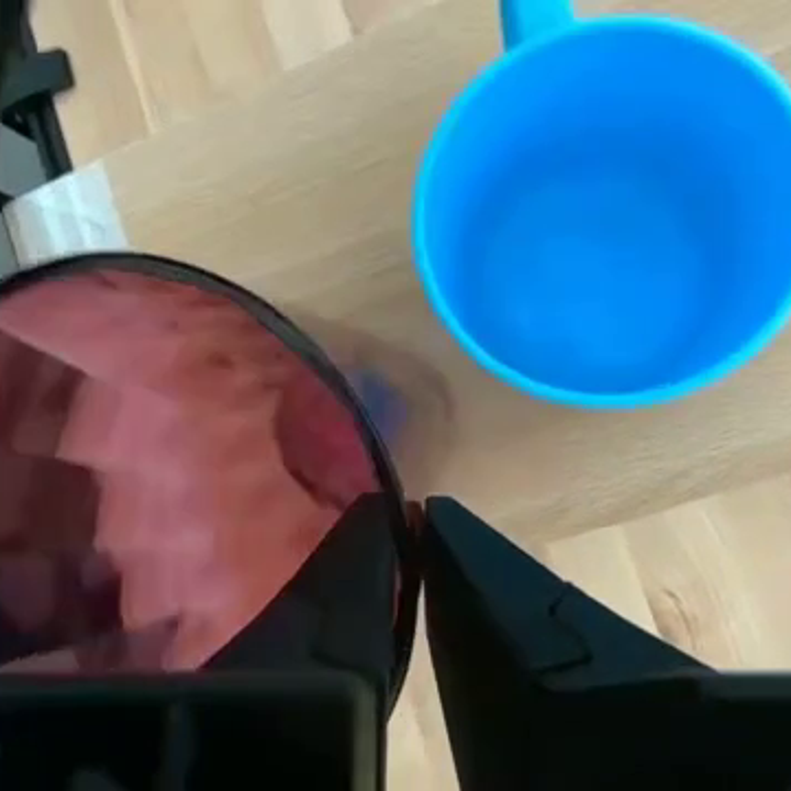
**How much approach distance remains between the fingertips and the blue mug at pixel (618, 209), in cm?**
around 13.1 cm

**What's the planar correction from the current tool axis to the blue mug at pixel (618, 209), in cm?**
right: 7.2 cm / up: 3.3 cm

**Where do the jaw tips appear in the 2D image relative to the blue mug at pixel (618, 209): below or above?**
below

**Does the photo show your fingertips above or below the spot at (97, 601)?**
above

